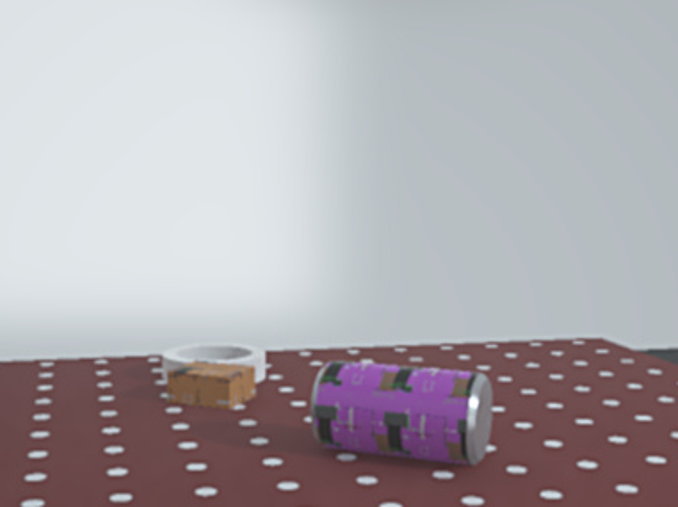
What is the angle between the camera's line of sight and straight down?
84 deg
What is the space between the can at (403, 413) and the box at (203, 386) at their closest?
12 cm
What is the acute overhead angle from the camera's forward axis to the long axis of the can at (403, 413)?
70 deg
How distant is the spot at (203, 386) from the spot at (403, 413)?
24 cm
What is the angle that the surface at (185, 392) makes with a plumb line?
0 deg
